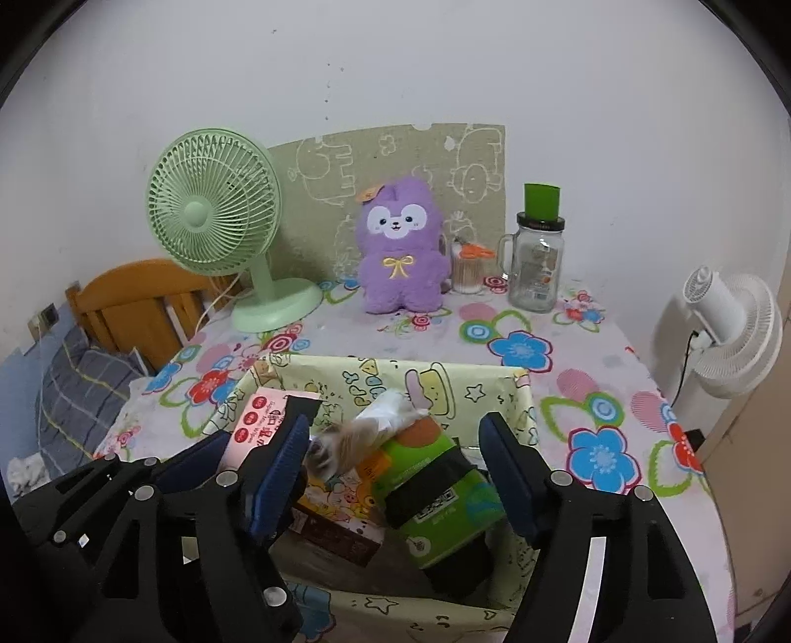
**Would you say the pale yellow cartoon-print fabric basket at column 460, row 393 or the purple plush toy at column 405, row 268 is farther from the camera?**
the purple plush toy

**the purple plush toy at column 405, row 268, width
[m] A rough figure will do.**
approx. 0.12 m

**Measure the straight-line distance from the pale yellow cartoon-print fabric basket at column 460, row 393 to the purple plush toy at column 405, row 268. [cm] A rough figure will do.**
approx. 27 cm

